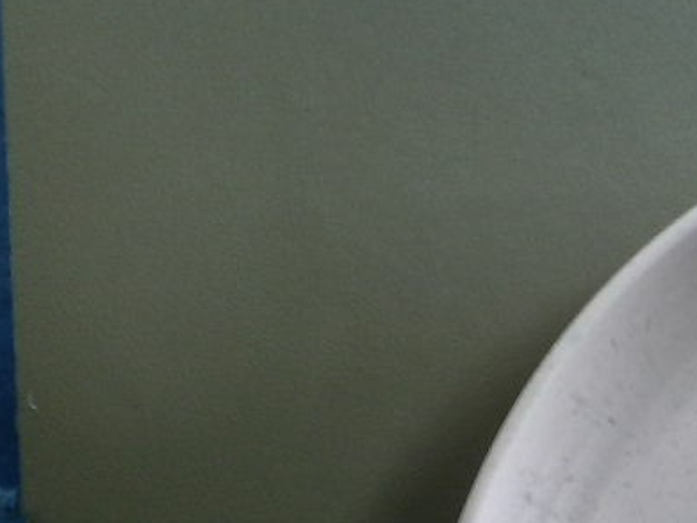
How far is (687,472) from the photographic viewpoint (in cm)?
15.7

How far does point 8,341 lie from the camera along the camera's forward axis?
165 mm

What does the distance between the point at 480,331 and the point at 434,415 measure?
0.02 metres

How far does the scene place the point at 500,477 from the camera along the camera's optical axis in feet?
0.47

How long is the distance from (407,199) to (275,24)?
0.142 ft

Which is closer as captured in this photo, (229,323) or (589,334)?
(589,334)

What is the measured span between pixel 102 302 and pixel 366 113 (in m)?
0.06

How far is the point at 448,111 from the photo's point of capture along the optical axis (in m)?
0.17

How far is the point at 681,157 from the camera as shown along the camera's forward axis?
0.17 meters

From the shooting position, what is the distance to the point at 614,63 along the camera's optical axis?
0.17 metres

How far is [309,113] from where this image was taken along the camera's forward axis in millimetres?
166

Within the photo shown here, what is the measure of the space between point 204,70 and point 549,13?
7.1cm

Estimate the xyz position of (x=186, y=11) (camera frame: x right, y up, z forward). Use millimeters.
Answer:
(-32, 49, 166)

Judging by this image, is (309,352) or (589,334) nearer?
(589,334)

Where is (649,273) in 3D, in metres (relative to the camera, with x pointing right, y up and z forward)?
(0.054, -0.002, 0.144)

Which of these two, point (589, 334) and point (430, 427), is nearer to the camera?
point (589, 334)

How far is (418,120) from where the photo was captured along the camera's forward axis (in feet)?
0.54

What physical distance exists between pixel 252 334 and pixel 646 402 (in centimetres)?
7.7

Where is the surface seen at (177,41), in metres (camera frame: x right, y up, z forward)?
(-0.033, 0.043, 0.166)

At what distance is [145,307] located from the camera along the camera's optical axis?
16.5 centimetres

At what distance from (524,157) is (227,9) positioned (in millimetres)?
66
